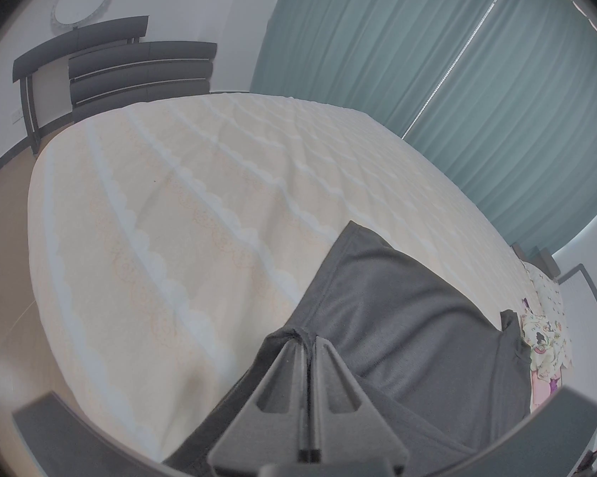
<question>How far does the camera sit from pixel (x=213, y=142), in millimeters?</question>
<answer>about 237 mm</answer>
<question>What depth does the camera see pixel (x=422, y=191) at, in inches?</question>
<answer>about 17.1 in</answer>
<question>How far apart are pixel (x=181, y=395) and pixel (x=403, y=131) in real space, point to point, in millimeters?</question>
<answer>about 1653 mm</answer>
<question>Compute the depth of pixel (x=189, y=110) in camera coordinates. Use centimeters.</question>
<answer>about 28.0 cm</answer>
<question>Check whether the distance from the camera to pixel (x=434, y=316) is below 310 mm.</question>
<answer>yes</answer>
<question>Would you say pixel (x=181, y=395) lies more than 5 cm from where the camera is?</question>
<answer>yes</answer>
